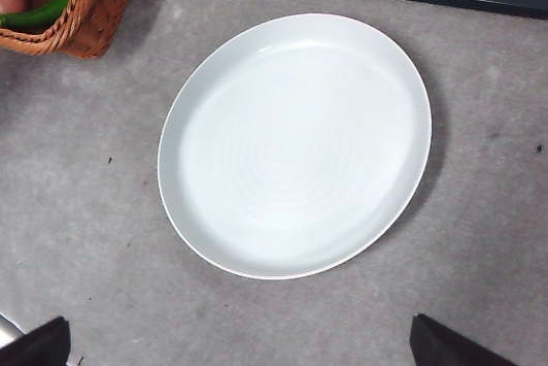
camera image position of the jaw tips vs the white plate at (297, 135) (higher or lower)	lower
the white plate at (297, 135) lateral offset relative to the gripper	right by 1.5 in
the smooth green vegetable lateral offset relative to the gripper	left by 6.6 in
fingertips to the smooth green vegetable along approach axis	12.8 in
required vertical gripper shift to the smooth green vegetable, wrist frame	up by 3.5 in
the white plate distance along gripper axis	8.5 in
